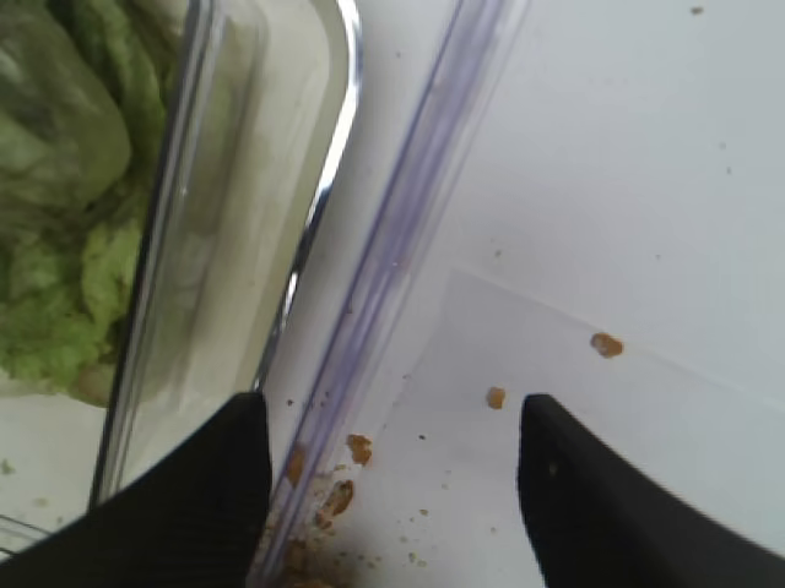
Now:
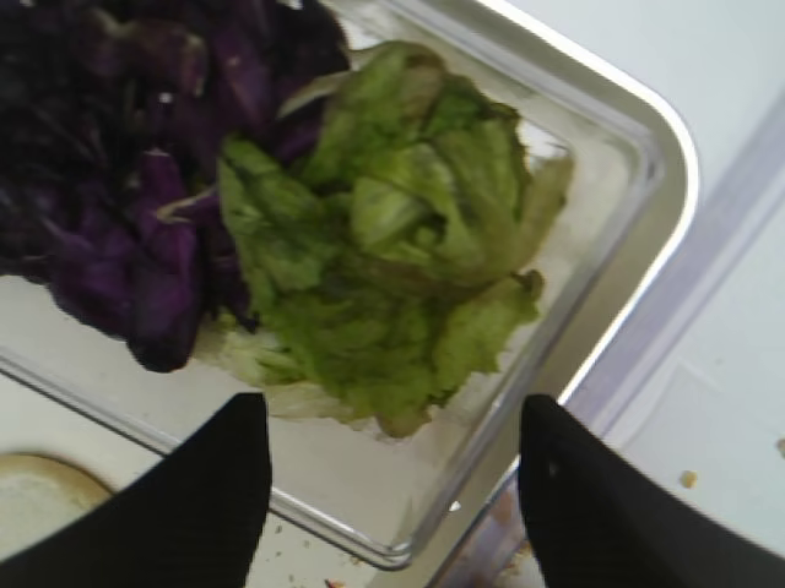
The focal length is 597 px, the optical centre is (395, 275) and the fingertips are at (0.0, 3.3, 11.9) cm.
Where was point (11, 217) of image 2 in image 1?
out of view
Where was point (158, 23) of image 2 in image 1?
out of view
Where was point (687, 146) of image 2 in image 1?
out of view
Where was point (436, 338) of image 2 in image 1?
[79, 280]
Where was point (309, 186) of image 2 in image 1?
out of view
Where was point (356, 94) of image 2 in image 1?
out of view
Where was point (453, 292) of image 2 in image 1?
[69, 216]
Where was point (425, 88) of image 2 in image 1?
out of view
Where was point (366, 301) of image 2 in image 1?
out of view
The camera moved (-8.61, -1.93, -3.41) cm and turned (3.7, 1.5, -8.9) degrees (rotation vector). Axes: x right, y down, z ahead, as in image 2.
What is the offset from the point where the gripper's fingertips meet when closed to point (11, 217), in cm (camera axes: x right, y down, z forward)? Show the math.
In image 1: out of view, so can't triangulate
Depth by eye ≈ 17.8 cm
Right of the camera ≈ -11.3 cm
Down from the camera ≈ -1.7 cm
From the fingertips = (right, down, depth) - fingertips = (-11.3, -1.7, 17.8) - (0.0, 3.3, 11.9) = (-11.3, -5.0, 5.9) cm
Between the fingers? no
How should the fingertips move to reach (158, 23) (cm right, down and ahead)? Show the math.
In image 1: out of view, so can't triangulate
Depth by eye ≈ 16.2 cm
Right of the camera = (x - centre x) × depth / focal length = (158 - 395) × 16.2 / 597 = -6.4 cm
Down from the camera = (y - centre y) × depth / focal length = (23 - 275) × 16.2 / 597 = -6.8 cm
From the fingertips = (right, down, depth) - fingertips = (-6.4, -6.8, 16.2) - (0.0, 3.3, 11.9) = (-6.4, -10.1, 4.3) cm
Between the fingers? no
